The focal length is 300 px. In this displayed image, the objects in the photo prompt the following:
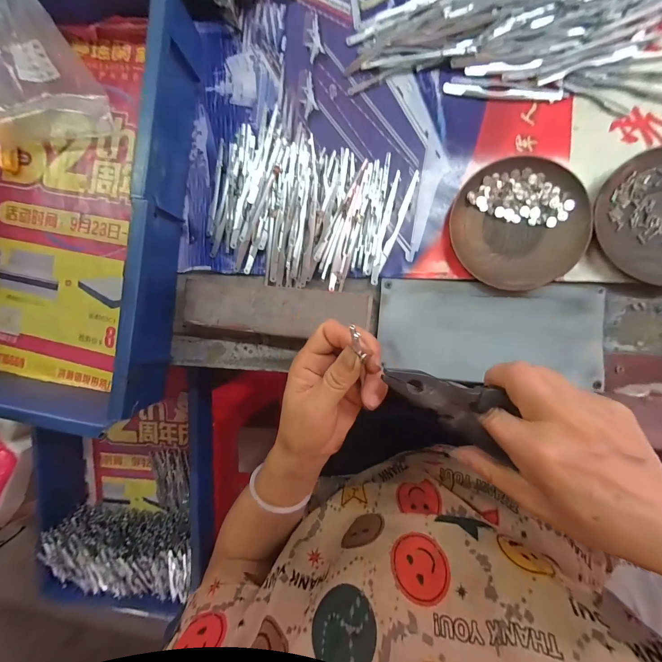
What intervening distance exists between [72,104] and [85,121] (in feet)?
0.070

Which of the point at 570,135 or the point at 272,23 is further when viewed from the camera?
the point at 272,23

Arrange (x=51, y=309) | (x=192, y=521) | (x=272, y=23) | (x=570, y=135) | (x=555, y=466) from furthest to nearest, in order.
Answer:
(x=192, y=521) → (x=51, y=309) → (x=272, y=23) → (x=570, y=135) → (x=555, y=466)

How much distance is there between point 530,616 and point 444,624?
5.9 centimetres

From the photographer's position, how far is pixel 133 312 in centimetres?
26.4

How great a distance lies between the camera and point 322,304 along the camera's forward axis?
0.285 meters

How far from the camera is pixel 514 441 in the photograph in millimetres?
195

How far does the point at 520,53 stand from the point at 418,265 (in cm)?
20.7

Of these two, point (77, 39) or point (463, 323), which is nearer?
point (463, 323)

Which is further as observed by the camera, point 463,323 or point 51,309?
point 51,309

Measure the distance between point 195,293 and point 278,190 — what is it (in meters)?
0.131

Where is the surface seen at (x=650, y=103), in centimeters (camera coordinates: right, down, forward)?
(28.1, -20.0, 26.7)

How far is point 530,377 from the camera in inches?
7.81

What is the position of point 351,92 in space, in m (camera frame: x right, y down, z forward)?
(0.021, -0.241, 0.306)

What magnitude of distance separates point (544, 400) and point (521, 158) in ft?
0.740

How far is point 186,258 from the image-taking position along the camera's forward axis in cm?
33.7

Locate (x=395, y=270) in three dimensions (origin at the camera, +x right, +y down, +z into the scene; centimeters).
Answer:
(6.4, -6.0, 30.0)

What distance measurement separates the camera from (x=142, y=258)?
0.263 meters

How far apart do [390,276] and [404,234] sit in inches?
1.71

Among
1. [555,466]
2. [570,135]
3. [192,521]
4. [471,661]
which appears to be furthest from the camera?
[192,521]

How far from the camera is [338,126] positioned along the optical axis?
0.310 m

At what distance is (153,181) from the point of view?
0.271m

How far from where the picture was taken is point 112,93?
33.4 centimetres
